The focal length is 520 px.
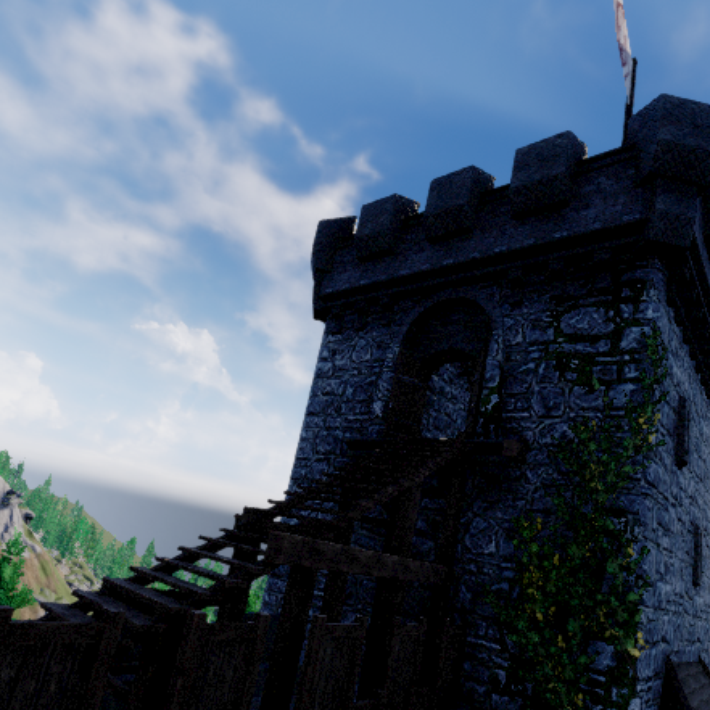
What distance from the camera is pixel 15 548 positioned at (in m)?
16.4

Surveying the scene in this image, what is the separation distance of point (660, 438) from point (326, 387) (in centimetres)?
920

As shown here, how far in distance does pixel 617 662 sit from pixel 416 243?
37.4ft

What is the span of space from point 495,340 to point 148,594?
955cm

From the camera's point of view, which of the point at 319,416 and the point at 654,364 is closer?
the point at 654,364

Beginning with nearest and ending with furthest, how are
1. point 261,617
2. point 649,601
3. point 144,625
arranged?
point 144,625
point 261,617
point 649,601

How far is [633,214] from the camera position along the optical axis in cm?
1145

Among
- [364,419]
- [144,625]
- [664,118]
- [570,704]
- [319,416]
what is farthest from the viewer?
[319,416]

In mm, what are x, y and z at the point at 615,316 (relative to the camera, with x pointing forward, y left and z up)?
(11224, -5597, 752)

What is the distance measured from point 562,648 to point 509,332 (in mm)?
7026

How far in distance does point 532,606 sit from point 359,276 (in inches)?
418

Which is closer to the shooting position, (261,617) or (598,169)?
(261,617)

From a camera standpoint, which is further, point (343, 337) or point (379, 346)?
point (343, 337)

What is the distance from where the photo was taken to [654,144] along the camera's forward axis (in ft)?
37.1

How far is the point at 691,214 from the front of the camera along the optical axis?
435 inches

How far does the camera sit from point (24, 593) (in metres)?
15.9

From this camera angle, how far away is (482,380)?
41.2ft

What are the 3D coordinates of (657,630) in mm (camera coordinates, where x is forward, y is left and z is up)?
(9619, -6016, -5477)

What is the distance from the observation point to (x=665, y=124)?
11.3 metres

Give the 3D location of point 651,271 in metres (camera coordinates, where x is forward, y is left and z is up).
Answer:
(11.26, -6.31, 1.70)

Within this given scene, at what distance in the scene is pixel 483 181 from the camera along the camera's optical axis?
14885 millimetres

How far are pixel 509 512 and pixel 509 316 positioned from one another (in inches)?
191

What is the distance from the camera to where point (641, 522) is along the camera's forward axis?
937 centimetres
